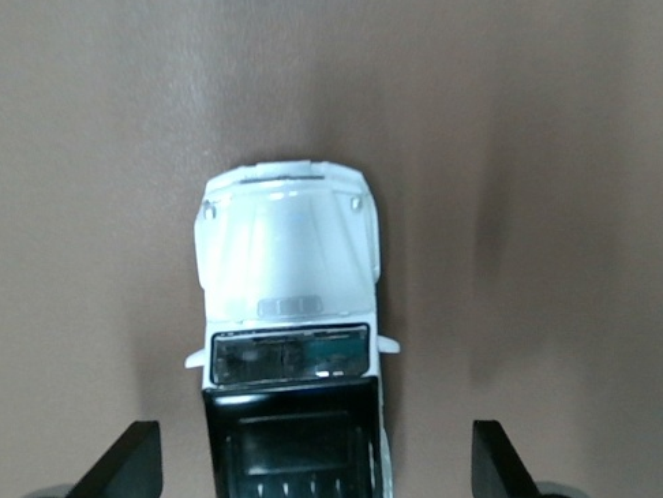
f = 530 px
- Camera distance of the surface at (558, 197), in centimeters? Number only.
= 16.4
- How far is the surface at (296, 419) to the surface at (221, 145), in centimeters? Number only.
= 8.2
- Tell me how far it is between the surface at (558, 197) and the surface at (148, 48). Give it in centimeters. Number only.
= 13.2
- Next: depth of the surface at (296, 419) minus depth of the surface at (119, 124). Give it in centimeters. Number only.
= -2.7
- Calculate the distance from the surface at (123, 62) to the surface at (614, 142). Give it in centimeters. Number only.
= 15.0
